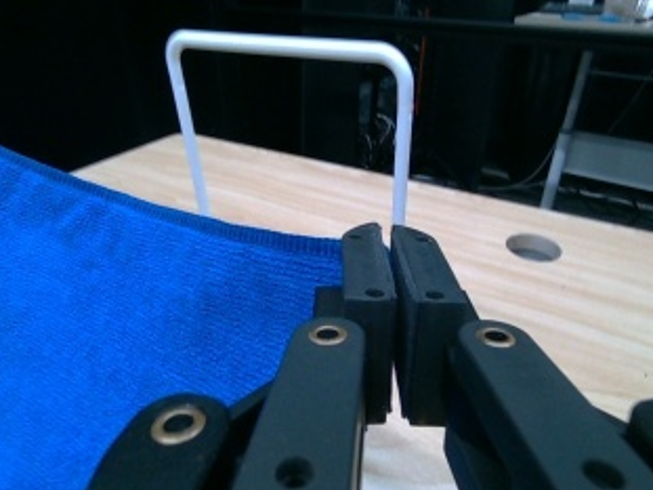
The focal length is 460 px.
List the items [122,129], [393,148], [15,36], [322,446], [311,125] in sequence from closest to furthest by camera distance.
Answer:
[322,446], [15,36], [122,129], [311,125], [393,148]

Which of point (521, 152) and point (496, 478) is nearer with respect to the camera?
point (496, 478)

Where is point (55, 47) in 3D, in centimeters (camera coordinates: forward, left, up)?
(116.7, 67.5, 49.3)

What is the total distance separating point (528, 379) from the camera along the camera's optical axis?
6.0cm

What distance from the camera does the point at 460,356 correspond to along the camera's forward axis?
0.07 meters

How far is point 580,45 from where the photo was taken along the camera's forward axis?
88.8 centimetres

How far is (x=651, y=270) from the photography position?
381mm

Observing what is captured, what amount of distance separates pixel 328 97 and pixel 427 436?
1.44 metres

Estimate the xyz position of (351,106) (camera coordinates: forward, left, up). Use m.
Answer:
(1.613, -0.091, 0.490)

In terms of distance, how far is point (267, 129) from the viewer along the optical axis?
163.6cm

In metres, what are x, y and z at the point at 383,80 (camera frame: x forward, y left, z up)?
(1.922, -0.242, 0.693)

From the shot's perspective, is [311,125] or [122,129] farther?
[311,125]

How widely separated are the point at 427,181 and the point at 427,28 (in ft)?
3.52

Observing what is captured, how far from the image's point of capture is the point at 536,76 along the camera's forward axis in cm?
178.5

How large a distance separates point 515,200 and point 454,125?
1.368 feet

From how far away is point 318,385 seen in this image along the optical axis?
0.198 ft

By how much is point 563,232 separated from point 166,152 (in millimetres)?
524

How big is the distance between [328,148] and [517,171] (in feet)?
3.00

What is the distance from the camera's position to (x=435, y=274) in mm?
85

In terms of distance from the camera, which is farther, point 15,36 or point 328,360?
point 15,36

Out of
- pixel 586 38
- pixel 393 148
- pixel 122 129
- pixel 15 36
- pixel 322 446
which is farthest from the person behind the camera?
pixel 393 148

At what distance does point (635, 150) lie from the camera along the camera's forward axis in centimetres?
139.8

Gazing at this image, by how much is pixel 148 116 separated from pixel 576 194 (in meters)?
1.71
